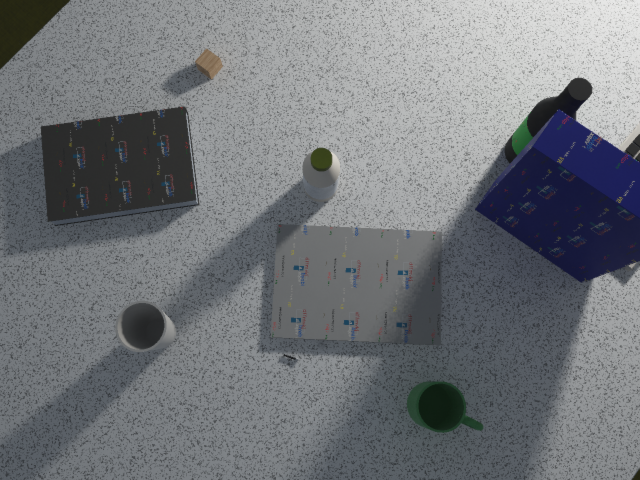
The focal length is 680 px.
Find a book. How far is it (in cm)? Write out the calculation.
Pixel: (118, 166)
Opposite edges: (44, 176), (193, 155)
Apparent size = sqrt((193 - 44)^2 + (176 - 155)^2) = 150 px
Real size ≈ 22.2 cm
Depth = focal length * real size / apparent size = 680 * 22.2 / 150 = 100.6 cm
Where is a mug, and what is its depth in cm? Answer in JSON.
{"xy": [439, 407], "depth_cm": 97.7}
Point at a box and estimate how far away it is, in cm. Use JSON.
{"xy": [570, 200], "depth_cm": 81.7}
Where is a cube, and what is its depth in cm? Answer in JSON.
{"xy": [209, 64], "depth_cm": 105.7}
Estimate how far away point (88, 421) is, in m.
0.97
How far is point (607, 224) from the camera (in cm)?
80.9
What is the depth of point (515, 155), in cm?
102.4
